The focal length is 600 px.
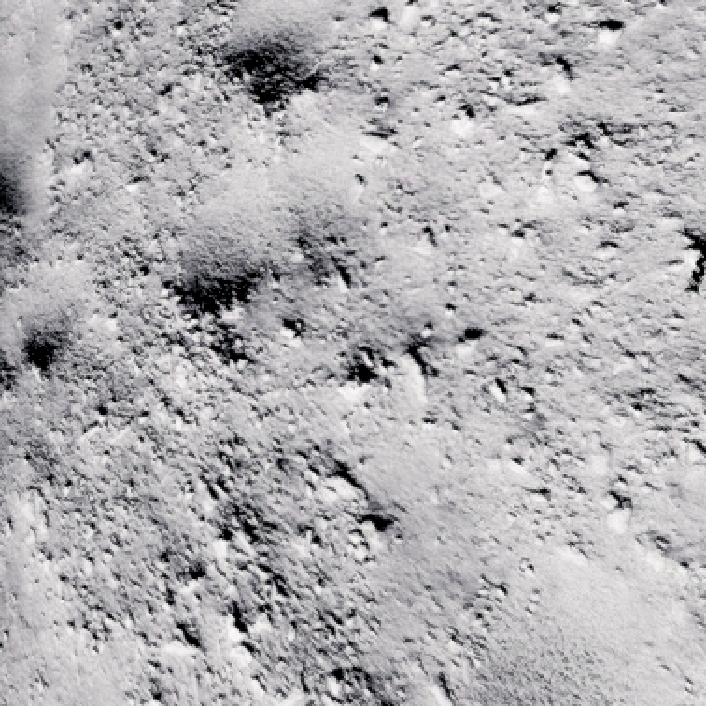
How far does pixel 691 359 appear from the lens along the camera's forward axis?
167cm

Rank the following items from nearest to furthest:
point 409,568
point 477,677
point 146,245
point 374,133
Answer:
1. point 477,677
2. point 409,568
3. point 374,133
4. point 146,245

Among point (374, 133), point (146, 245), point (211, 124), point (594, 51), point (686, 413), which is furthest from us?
point (146, 245)

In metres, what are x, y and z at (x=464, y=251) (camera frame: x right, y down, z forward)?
(0.39, -0.37, 2.05)

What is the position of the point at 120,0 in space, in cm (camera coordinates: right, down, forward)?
(-143, -216, 338)

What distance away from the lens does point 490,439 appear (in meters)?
1.98

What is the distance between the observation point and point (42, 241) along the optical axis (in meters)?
3.55

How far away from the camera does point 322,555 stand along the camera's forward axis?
7.58 ft

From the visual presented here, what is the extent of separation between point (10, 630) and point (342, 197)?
9.19 feet

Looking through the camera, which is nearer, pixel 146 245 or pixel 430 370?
pixel 430 370

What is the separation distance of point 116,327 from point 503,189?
2085mm

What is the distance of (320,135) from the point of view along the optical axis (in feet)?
7.98

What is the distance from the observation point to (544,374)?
1.89 m

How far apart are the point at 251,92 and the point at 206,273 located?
88 centimetres

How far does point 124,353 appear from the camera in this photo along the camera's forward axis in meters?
3.03

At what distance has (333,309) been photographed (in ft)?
7.70

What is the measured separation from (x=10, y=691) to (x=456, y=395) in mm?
2804

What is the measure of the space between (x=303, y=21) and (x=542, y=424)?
2.01 meters

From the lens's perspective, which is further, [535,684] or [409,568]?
[409,568]

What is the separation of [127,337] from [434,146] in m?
1.81

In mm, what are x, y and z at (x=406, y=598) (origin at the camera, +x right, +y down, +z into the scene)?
(177, 782, 2122)

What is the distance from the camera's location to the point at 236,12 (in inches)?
109

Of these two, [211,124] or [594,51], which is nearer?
[594,51]
